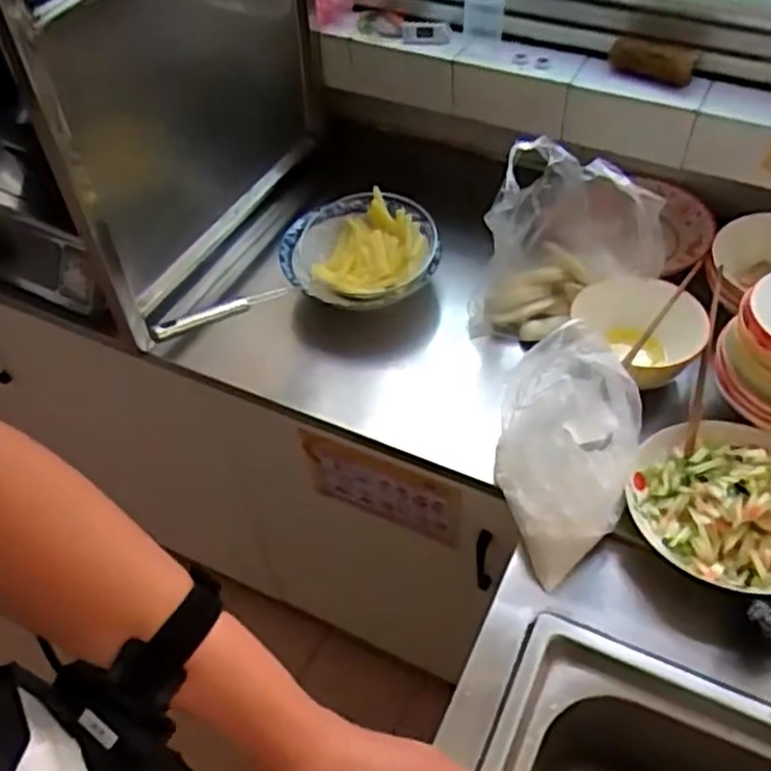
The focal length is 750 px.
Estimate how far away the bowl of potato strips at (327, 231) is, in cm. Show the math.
Opposite edges: (278, 250), (440, 250)
Actual size ≈ 20.9 cm
Size in the image = 440 - 278 = 162 px
Distance from the camera = focal length * actual size / size in the image = 750 * 20.9 / 162 = 96.8 cm
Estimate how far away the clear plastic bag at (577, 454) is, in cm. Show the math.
Opposite edges: (584, 323), (546, 590)
Actual size ≈ 25.1 cm
Size in the image = sqrt((584 - 546)^2 + (590 - 323)^2) = 270 px
Distance from the camera = focal length * actual size / size in the image = 750 * 25.1 / 270 = 69.7 cm
